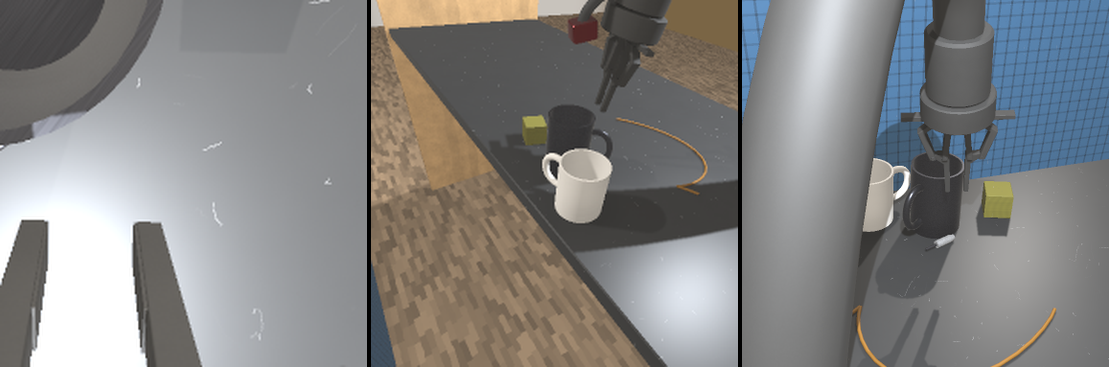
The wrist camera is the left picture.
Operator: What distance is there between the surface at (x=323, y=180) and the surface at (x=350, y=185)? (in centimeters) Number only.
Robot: 1.2
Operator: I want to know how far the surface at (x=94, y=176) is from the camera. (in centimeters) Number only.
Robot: 21.2
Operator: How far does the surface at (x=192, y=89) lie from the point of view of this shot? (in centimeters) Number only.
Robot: 20.9
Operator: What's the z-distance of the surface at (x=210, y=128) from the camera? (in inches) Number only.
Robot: 8.5
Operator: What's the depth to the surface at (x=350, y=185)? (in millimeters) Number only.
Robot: 237
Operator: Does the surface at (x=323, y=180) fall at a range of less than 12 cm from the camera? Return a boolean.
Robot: false
